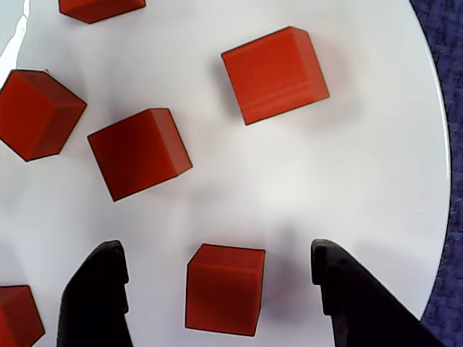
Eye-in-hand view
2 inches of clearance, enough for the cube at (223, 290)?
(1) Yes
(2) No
1
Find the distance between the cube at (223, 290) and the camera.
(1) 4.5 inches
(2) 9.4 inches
1
